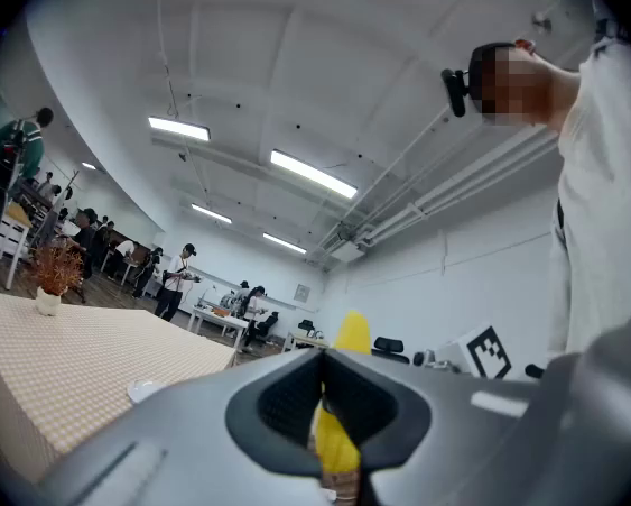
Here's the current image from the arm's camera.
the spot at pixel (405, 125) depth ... 1.77 m
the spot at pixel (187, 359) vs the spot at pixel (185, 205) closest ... The spot at pixel (187, 359)
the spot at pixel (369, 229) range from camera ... 2.99 m
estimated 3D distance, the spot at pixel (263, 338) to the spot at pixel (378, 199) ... 4.56 m
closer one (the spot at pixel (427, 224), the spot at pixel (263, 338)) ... The spot at pixel (427, 224)
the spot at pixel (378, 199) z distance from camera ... 3.00 m
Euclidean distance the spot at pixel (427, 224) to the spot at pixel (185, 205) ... 6.35 m
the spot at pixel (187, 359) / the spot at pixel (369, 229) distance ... 3.01 m
